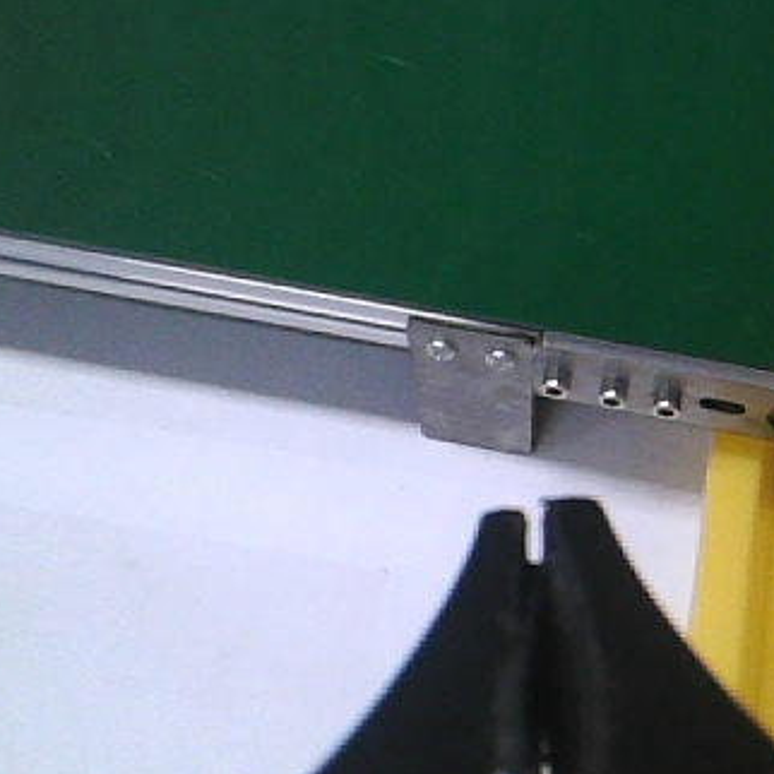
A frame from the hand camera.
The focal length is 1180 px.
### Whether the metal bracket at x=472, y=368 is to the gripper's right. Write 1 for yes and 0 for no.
0

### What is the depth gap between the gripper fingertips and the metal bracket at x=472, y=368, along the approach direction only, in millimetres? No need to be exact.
185

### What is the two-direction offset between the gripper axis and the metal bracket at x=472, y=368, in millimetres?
left: 20 / down: 61

